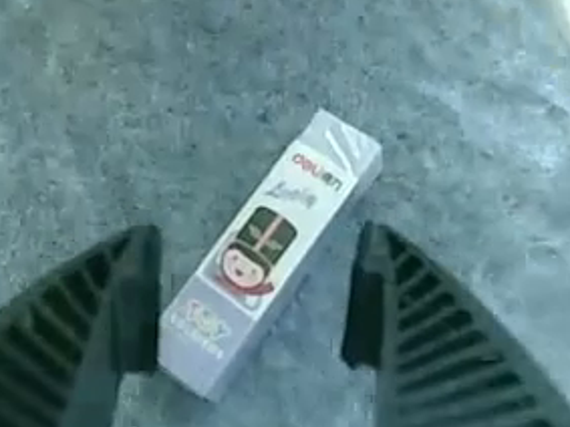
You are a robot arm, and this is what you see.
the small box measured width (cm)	2
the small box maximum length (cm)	6
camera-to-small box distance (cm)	18
